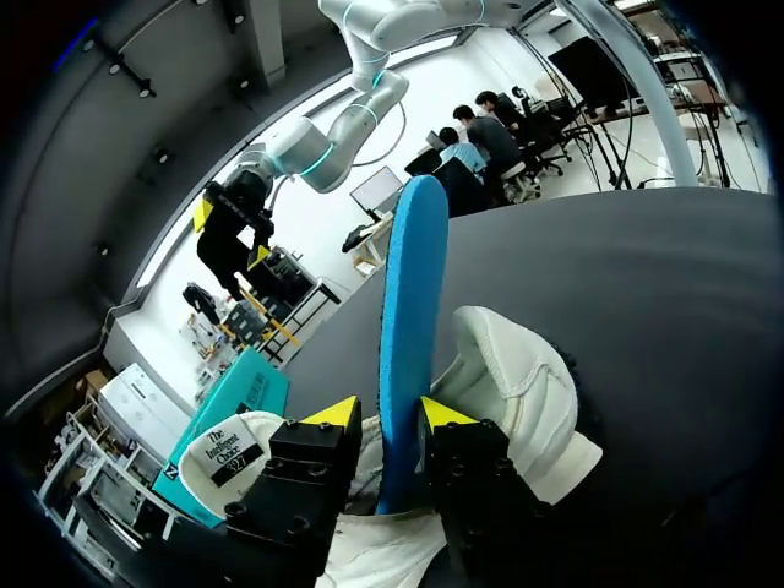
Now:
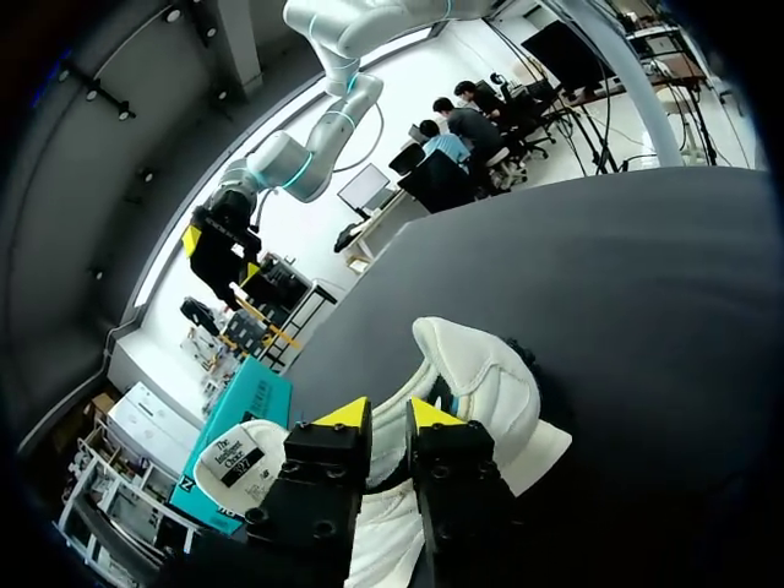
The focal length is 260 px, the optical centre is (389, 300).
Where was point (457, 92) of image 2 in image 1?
[478, 101]
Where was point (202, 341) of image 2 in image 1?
[201, 328]
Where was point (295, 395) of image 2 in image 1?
[293, 391]
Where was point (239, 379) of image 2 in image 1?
[236, 369]
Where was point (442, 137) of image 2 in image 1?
[460, 146]
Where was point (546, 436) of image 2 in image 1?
[580, 448]
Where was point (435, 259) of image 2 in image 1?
[451, 262]
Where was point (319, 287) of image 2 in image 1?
[323, 285]
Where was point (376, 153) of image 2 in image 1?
[393, 155]
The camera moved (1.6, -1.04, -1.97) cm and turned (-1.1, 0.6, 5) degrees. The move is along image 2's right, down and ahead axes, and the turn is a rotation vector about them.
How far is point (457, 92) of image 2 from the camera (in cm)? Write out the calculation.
Match in image 1: (478, 101)
Lens distortion: too large to triangulate
Depth ≈ 221.1 cm
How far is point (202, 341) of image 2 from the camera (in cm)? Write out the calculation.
Match in image 1: (201, 328)
Lens distortion: too large to triangulate
Depth ≈ 280.2 cm
